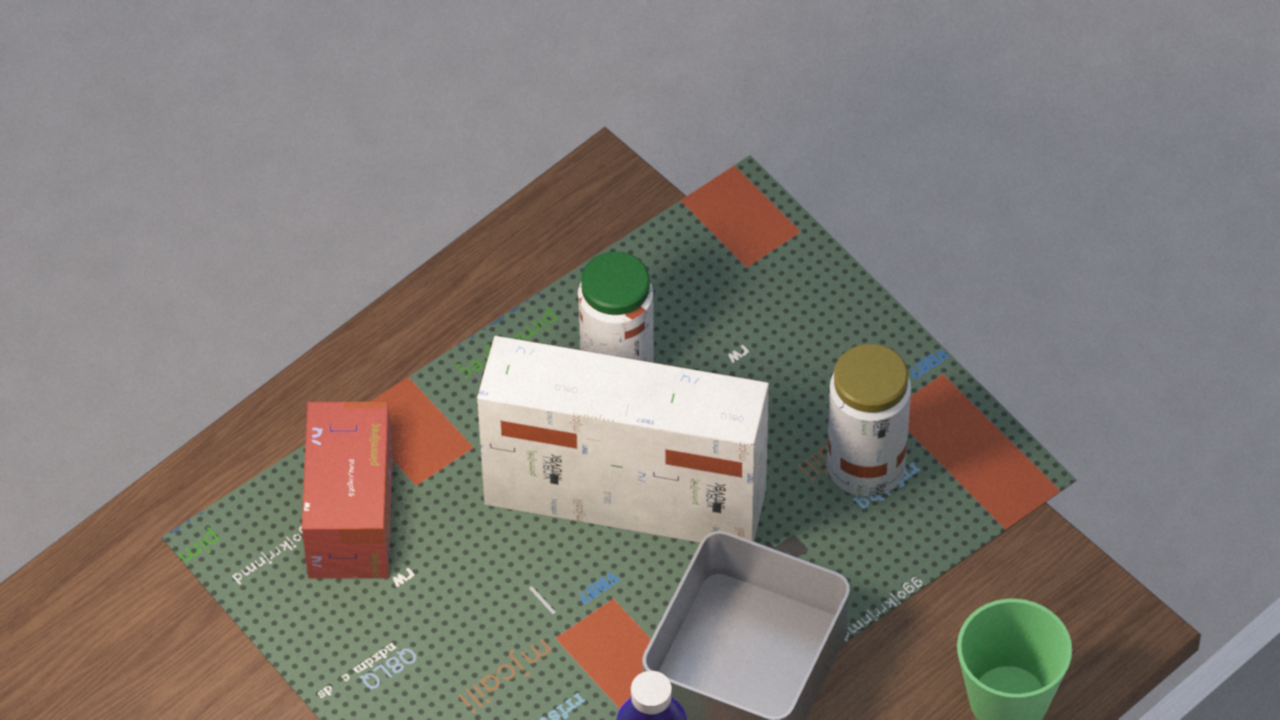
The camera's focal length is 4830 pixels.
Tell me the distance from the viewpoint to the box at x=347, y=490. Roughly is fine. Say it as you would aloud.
Thirteen feet
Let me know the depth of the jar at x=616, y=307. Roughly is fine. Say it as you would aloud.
Thirteen feet
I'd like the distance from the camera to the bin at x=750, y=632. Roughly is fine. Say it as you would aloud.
Thirteen feet
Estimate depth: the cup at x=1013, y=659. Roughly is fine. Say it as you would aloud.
Thirteen feet
